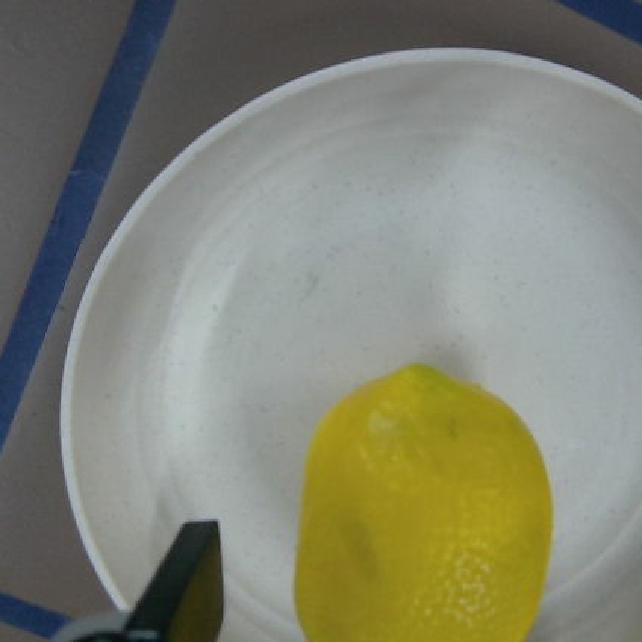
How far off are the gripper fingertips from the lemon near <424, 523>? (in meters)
About 0.013m from the lemon near <424, 523>.
